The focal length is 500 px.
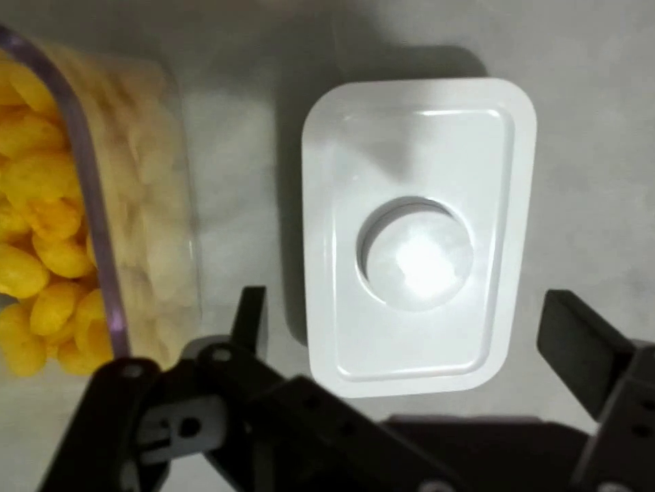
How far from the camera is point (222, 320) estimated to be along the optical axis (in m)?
0.28

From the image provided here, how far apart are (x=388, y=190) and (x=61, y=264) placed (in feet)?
0.50

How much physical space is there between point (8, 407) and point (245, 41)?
0.25 meters

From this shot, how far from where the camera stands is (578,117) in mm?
254

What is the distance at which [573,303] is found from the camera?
145 millimetres

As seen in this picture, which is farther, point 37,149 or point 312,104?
point 312,104

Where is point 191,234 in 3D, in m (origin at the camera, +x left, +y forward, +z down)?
(0.070, 0.256, -0.006)

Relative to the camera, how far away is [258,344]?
125 mm

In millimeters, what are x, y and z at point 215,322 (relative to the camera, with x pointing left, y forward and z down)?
(63, 281, 43)

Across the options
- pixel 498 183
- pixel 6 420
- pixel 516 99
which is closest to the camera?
pixel 516 99

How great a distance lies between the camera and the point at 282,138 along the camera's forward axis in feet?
0.81

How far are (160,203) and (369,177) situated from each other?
9.8cm

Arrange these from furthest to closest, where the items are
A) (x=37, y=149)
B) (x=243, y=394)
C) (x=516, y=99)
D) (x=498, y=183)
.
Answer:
(x=498, y=183), (x=516, y=99), (x=37, y=149), (x=243, y=394)

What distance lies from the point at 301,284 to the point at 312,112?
3.83 inches

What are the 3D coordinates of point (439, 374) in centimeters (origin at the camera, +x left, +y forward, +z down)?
(-6.6, 29.6, 7.5)

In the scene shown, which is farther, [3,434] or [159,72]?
[3,434]

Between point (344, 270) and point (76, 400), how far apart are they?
0.583ft

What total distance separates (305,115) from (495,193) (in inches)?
3.93

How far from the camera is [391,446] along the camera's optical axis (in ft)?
0.25

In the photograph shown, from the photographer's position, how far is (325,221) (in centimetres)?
25.2

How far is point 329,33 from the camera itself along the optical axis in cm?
23.0

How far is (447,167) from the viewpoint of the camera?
0.24m

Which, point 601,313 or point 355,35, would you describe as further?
point 601,313
